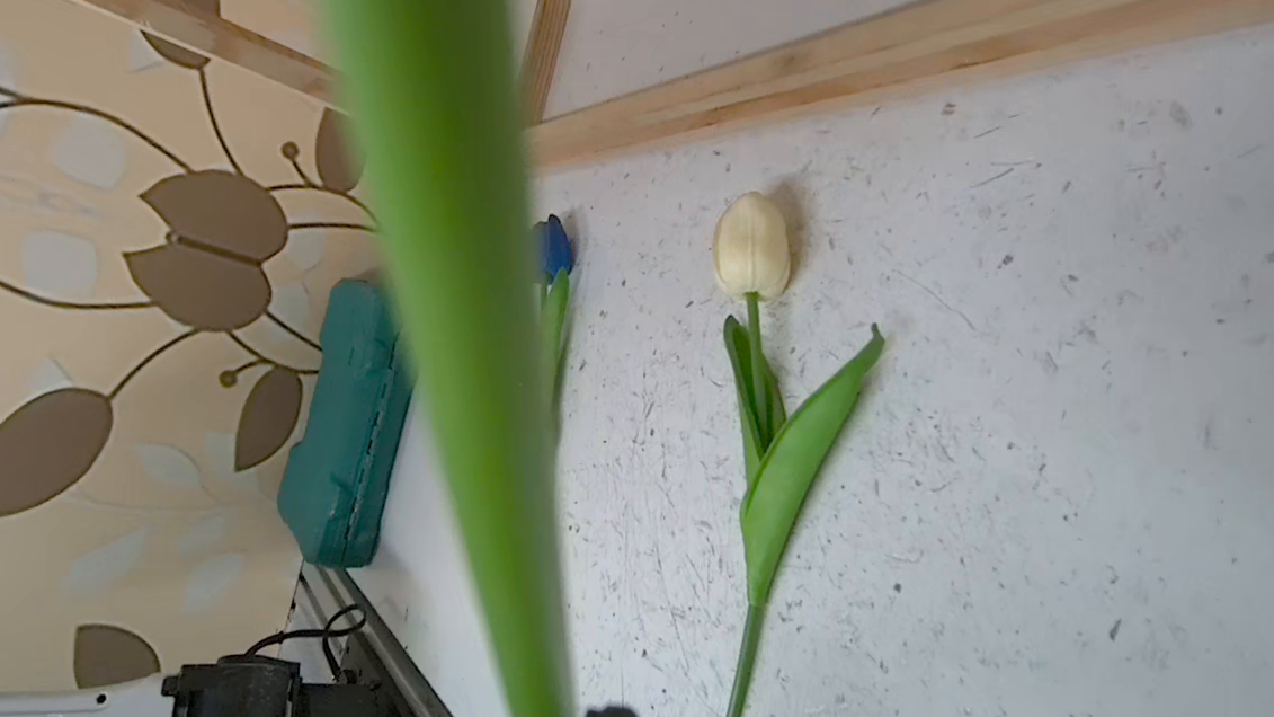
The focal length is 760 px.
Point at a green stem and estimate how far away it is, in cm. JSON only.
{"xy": [754, 620], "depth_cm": 31.3}
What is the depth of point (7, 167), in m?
0.680
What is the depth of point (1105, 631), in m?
0.213
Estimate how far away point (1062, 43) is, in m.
0.258
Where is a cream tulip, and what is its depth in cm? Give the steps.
Position in the image: (754, 226)
Edges: (751, 192), (751, 295)
Span in pixels = 295 - 192 = 103 px
Actual span ≈ 4.2 cm
Distance = focal length · actual span / span in pixels = 760 · 4.2 / 103 = 31.0 cm
